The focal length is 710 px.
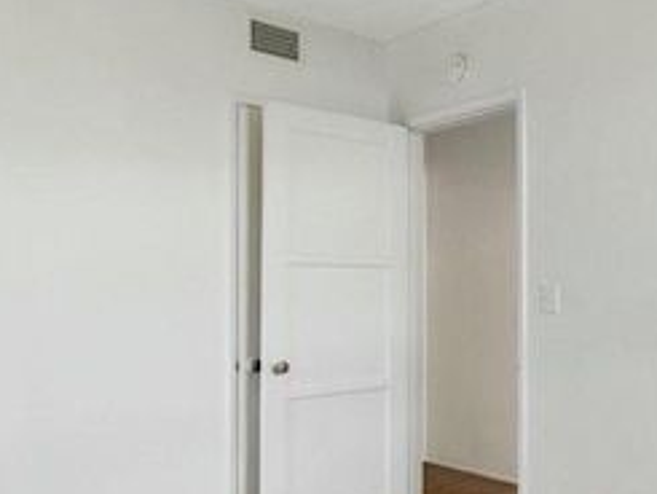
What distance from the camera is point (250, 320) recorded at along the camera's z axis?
3.36 meters

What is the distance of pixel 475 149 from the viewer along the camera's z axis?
16.9 ft

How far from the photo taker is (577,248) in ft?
9.04

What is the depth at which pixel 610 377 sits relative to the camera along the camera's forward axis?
2.59 meters

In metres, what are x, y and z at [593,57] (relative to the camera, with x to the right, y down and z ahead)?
(1.08, -0.76, 2.74)

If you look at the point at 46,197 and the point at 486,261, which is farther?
the point at 486,261

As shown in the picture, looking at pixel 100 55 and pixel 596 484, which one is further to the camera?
pixel 100 55

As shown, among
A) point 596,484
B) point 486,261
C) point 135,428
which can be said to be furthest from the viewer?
point 486,261

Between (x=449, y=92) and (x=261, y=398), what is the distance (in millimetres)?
1683

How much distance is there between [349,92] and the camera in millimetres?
3757

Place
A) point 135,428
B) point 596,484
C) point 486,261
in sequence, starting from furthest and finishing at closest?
point 486,261 → point 135,428 → point 596,484

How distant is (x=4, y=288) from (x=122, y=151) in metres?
0.68

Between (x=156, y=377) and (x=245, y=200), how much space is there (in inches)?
33.6

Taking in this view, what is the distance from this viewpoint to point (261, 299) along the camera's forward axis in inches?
129

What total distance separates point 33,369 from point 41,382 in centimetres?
6

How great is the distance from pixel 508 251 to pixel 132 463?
112 inches

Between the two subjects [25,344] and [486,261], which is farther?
[486,261]

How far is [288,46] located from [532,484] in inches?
91.2

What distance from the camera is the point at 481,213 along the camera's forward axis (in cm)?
507

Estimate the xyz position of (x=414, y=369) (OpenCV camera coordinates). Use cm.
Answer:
(47, 63, 364)

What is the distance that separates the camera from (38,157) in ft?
9.81

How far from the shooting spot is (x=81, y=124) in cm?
308

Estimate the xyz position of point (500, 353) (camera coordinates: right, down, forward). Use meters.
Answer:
(1.24, 0.76, 4.88)
